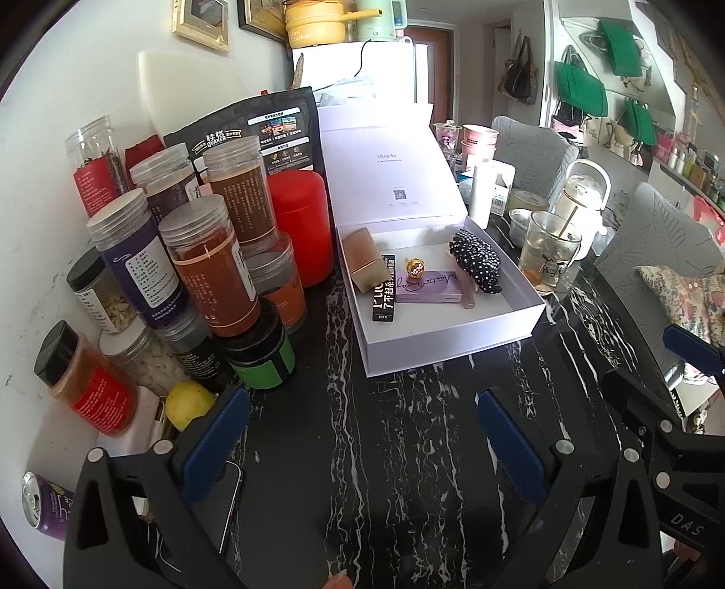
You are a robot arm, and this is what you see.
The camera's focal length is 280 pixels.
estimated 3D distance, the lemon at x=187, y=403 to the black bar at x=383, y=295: 26.0 cm
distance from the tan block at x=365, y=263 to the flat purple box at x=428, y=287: 9.1 cm
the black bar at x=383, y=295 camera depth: 35.0 cm
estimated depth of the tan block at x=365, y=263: 34.2 cm
